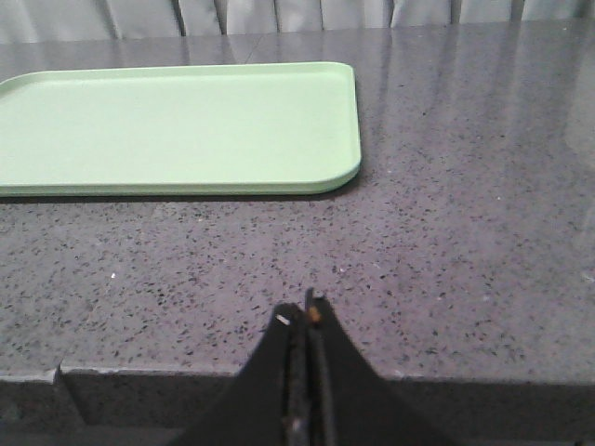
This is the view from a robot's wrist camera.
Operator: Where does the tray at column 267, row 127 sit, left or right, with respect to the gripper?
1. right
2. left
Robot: 2
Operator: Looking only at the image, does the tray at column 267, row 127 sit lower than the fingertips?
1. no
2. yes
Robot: 1
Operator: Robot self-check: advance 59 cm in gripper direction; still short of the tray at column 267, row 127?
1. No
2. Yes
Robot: 1
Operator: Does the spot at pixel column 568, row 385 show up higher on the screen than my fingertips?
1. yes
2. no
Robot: 2
